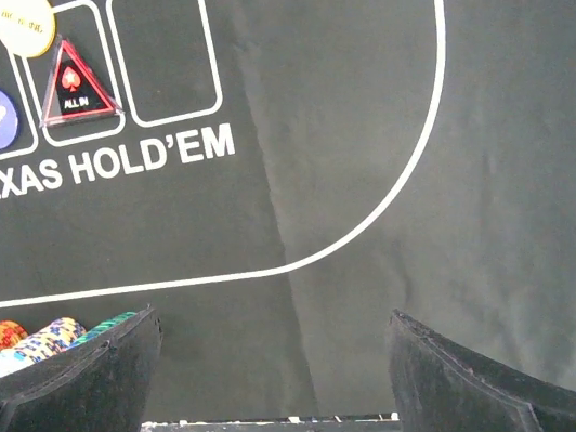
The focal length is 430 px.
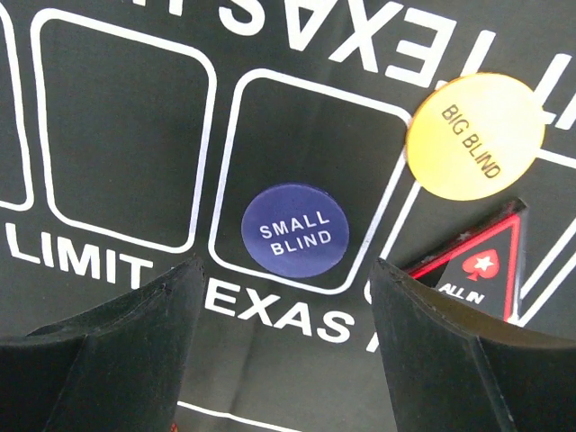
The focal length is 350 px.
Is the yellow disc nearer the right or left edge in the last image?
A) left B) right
B
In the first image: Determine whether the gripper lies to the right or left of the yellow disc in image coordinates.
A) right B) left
A
